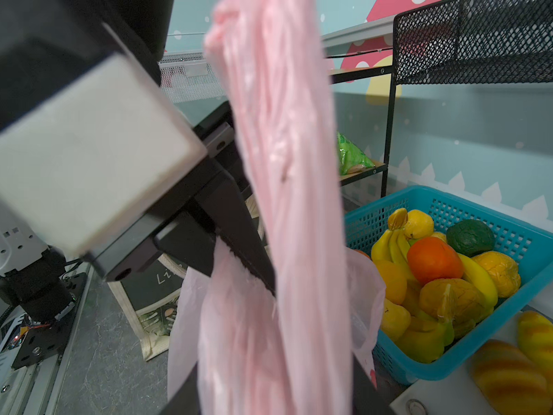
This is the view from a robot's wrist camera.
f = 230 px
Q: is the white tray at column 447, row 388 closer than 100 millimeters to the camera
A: No.
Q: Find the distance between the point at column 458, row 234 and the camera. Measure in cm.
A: 41.9 centimeters.
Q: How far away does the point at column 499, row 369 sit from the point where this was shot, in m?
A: 0.281 meters.
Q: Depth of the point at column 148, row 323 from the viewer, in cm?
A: 37.6 centimeters.
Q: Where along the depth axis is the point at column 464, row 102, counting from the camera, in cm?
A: 42.1 centimeters.
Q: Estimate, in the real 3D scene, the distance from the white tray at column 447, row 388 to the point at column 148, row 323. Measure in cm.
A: 43.0 centimeters.
